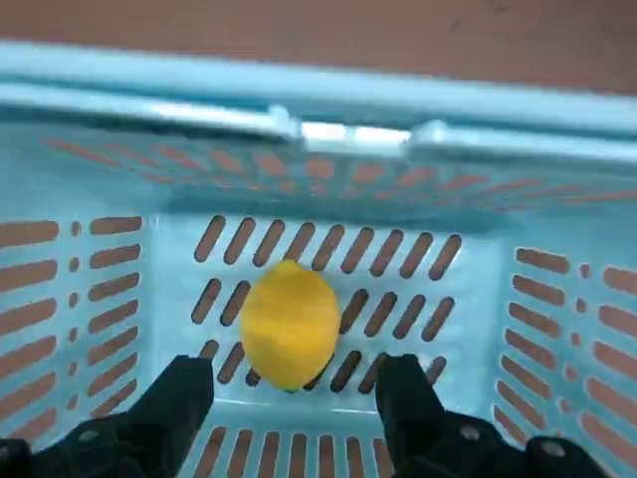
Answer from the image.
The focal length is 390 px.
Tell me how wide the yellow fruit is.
A gripper closing on the yellow fruit needs an opening of about 6.6 centimetres.
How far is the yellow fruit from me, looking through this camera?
The camera's distance to the yellow fruit comes out to 23.5 centimetres.
